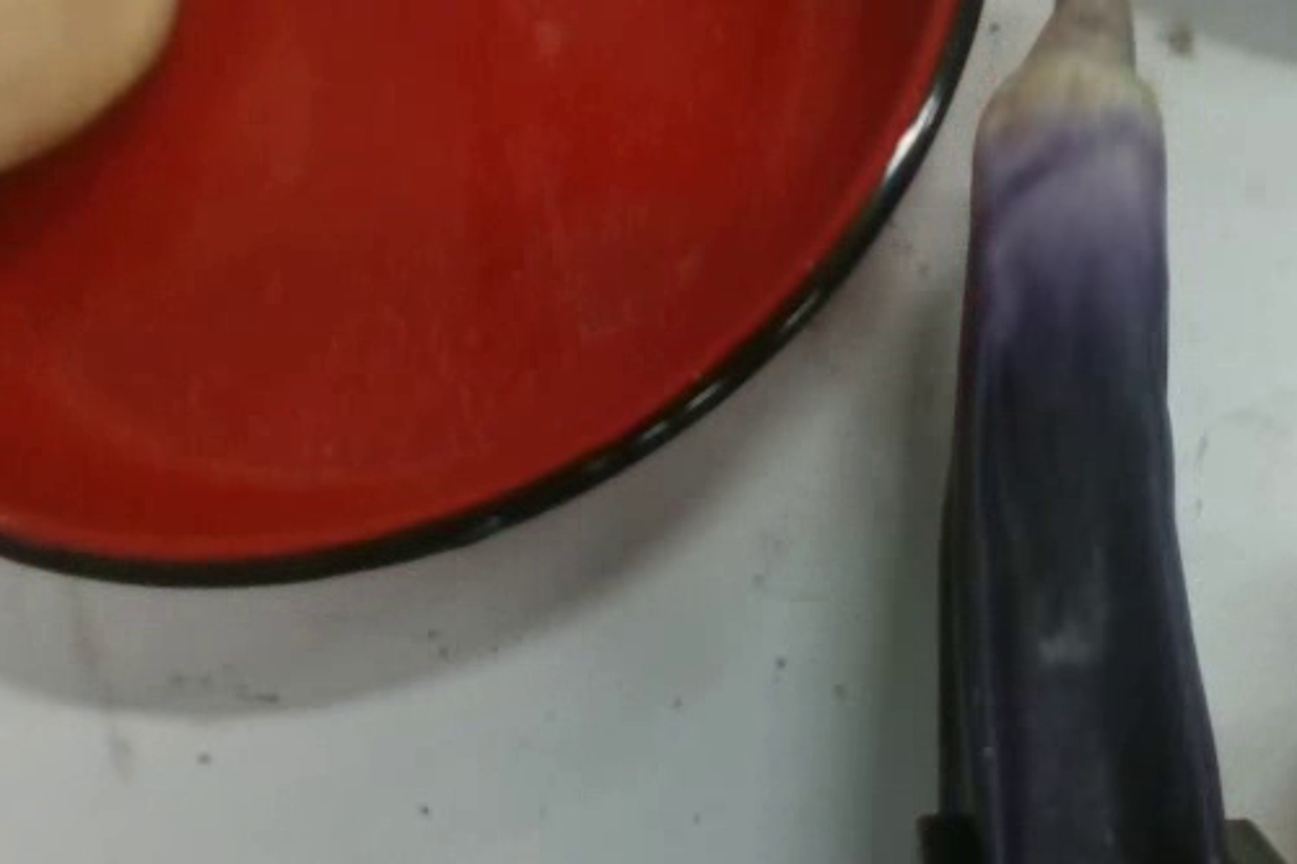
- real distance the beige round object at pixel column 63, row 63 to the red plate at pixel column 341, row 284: 6.0 centimeters.
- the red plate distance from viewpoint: 29.2 centimeters.
